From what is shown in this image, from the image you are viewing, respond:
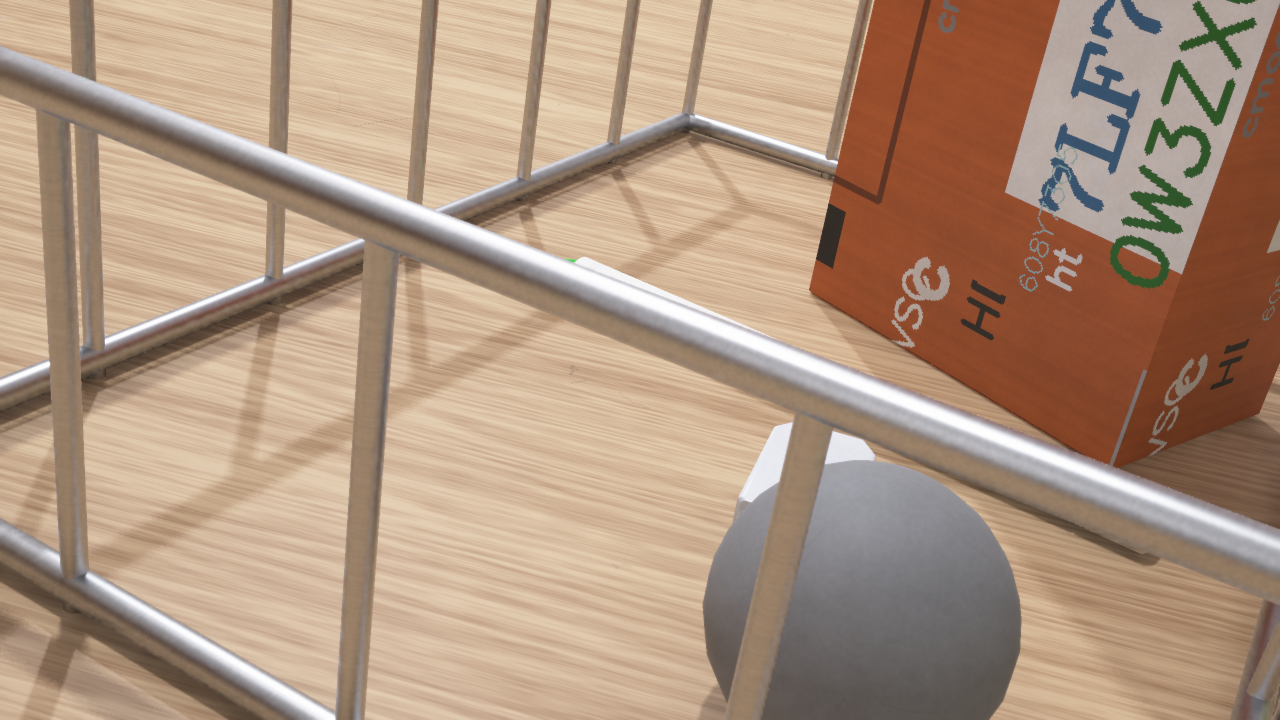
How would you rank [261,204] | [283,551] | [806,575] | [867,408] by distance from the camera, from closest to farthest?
[867,408] → [806,575] → [283,551] → [261,204]

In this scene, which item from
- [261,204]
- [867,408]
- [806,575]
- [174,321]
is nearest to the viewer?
[867,408]

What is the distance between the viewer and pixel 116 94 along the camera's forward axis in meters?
0.16

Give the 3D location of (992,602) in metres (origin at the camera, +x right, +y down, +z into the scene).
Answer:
(0.044, 0.031, 0.172)

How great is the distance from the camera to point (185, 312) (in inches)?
10.56

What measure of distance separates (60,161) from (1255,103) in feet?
0.66

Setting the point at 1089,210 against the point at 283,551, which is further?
the point at 1089,210

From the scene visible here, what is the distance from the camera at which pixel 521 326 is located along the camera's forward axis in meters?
0.30

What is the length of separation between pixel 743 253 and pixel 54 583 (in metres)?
0.20

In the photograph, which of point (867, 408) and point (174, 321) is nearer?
point (867, 408)

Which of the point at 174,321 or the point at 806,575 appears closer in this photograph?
the point at 806,575

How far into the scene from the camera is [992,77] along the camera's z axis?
11.22 inches

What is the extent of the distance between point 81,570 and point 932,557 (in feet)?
0.39

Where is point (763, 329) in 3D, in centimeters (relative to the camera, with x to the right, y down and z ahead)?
(2.9, -0.7, 31.6)

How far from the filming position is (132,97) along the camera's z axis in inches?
6.16

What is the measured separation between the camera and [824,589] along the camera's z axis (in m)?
0.17

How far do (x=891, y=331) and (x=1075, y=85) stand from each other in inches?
2.91

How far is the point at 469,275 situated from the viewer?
0.14m

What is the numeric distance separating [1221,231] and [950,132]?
61mm

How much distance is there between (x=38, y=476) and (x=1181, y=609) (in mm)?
196

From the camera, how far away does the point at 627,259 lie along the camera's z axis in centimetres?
34.1

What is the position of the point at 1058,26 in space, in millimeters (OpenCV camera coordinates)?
(83, -66, 271)

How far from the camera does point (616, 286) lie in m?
0.13
